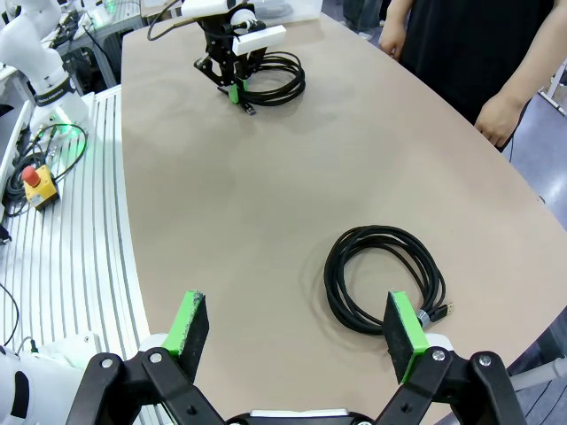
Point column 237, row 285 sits 35.2 cm from the camera.
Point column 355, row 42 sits 69.4 cm from the camera.
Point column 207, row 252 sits 37.7 cm from the camera.
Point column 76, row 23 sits 138.5 cm from the camera.
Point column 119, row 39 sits 171.7 cm from the camera.
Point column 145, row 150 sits 48.9 cm from the camera.
